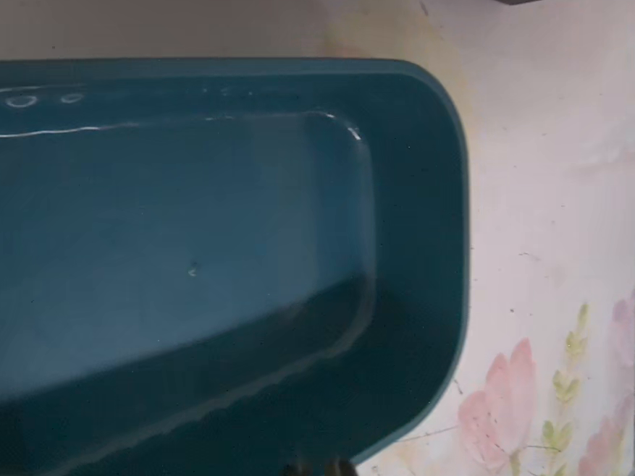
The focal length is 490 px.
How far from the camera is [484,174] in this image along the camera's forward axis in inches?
13.98

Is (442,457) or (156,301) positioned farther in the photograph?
(442,457)

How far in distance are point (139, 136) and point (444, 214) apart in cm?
15.0

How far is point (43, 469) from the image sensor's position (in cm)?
20.2

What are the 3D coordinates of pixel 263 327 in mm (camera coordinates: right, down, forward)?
(-29, 43, 258)

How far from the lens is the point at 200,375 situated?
23.9 cm

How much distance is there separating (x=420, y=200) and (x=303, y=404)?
0.384ft

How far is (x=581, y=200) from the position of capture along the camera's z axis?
44.5 centimetres

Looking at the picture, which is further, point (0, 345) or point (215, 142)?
point (215, 142)

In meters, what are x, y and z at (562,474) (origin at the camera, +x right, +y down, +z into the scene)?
(0.246, 0.221, 0.500)

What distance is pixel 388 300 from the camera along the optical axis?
0.287m

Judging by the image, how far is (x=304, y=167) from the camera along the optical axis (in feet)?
0.844

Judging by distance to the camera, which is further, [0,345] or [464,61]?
[464,61]

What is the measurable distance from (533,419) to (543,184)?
0.200 meters

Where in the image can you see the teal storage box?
[119,258]

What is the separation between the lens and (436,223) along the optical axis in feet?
0.835

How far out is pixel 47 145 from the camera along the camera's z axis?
185 mm

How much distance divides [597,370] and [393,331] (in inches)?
13.78
